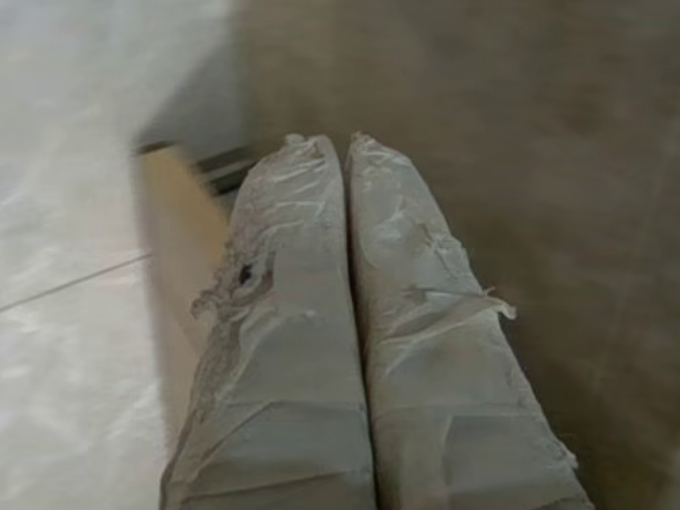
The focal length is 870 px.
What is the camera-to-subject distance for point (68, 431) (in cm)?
112.1

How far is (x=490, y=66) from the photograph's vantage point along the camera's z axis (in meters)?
0.532

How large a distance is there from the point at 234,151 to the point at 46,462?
1.661 ft

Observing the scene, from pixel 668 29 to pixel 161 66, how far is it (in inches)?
22.09

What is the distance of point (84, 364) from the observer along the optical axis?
3.491 ft

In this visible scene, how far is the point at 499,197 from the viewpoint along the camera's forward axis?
0.578 meters

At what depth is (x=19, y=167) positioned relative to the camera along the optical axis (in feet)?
2.735

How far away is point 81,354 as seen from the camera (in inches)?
41.23

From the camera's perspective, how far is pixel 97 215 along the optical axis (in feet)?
3.032

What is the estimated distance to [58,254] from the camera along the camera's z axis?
3.057 feet

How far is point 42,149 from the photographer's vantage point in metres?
0.834

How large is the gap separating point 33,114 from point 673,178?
594mm

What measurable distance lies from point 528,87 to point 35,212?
1.857 feet

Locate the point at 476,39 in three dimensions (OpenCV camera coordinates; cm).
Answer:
(8.1, -13.1, 53.2)

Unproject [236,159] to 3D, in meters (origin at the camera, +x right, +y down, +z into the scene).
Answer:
(-0.121, -0.108, 0.980)

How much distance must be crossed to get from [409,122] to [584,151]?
7.18 inches

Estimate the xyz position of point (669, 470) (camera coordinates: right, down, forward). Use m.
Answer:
(0.188, 0.124, 0.526)
